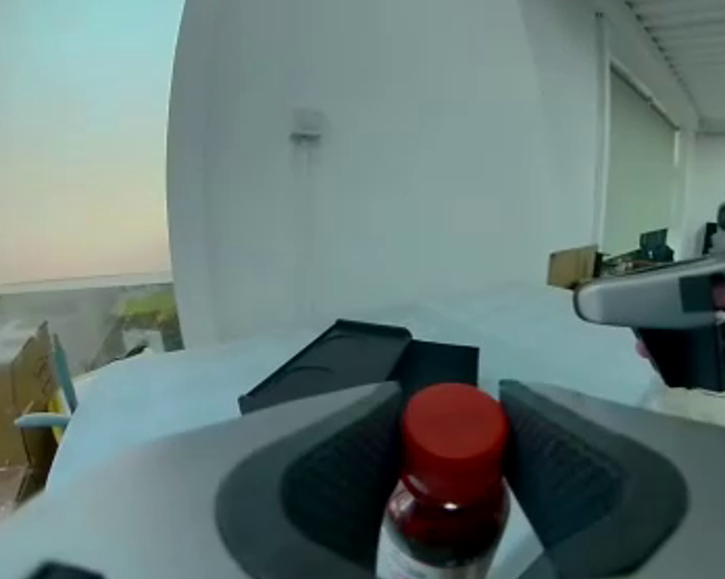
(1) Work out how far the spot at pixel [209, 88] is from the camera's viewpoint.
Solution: 27.3 in.
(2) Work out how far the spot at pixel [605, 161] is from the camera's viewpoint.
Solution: 61.9 in.
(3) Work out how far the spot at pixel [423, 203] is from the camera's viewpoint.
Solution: 42.0 in.
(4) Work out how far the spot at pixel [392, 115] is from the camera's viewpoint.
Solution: 36.2 in.
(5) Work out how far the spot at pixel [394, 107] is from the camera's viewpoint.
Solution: 35.9 in.
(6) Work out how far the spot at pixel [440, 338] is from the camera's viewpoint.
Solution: 25.3 in.
